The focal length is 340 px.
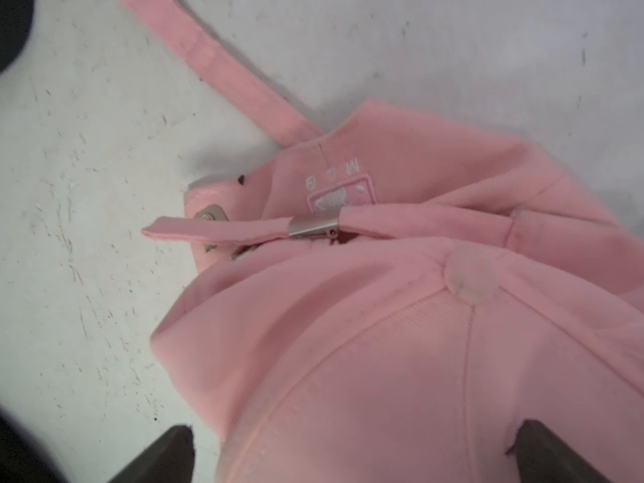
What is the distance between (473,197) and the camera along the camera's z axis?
0.120 m

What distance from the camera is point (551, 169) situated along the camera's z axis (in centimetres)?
11.5

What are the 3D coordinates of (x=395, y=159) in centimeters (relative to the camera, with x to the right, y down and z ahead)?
(3.0, -3.1, 13.5)

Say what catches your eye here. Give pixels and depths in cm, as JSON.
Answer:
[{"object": "loose pink strap", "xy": [195, 49], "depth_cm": 16.2}]

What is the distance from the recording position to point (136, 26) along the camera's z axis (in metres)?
0.169

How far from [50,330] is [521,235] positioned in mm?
287

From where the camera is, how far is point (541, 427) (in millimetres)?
82

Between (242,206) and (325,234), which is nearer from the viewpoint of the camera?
(325,234)

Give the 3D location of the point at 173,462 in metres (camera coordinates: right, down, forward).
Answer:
(-0.037, 0.052, 0.088)

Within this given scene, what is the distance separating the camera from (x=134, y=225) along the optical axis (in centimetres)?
19.9

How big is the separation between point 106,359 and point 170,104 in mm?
161

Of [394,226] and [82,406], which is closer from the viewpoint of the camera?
[394,226]

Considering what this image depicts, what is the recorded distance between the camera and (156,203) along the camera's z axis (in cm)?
19.1

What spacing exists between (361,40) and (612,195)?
0.375 ft

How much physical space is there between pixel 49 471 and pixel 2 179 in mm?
210

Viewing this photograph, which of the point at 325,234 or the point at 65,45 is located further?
the point at 65,45

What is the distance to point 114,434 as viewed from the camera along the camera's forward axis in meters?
0.252

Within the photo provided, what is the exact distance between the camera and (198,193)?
17.5 centimetres
